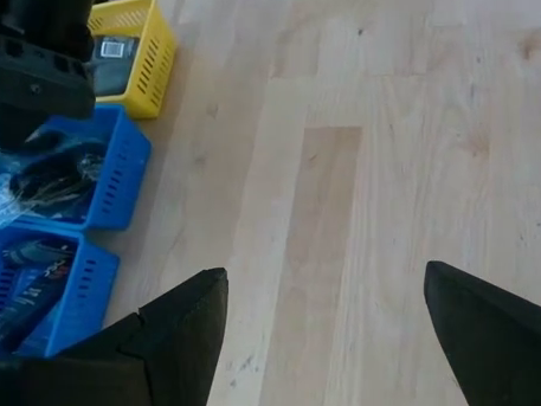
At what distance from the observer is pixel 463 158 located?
0.875 ft

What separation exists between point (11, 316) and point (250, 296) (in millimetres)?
199

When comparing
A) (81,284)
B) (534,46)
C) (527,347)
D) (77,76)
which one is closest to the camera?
(527,347)

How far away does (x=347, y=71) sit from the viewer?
1.072 ft

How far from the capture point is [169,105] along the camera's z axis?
15.71 inches

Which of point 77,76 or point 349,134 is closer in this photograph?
point 77,76

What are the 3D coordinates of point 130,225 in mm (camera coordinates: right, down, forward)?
(-133, 22, 373)

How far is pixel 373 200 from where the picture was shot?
0.933 feet

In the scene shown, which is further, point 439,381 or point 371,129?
point 371,129

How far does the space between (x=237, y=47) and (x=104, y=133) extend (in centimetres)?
15.4

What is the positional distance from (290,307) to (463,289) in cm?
21.2

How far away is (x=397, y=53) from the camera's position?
312 mm

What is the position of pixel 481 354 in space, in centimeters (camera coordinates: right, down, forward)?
(4.4, 3.2, 7.7)

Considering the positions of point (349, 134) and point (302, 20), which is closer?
point (349, 134)

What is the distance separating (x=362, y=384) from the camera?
9.84 inches

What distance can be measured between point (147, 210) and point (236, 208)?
96mm

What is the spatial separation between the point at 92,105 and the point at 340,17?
237 mm

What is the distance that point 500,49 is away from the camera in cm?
27.9

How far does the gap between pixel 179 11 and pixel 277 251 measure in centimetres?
30.7

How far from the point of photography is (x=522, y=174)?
24.8 centimetres

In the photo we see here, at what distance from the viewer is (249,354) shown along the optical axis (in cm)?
28.8

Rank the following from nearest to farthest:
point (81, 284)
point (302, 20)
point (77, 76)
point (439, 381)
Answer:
point (77, 76), point (439, 381), point (81, 284), point (302, 20)

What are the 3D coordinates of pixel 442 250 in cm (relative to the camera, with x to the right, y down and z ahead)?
(11.7, 3.2, 25.5)
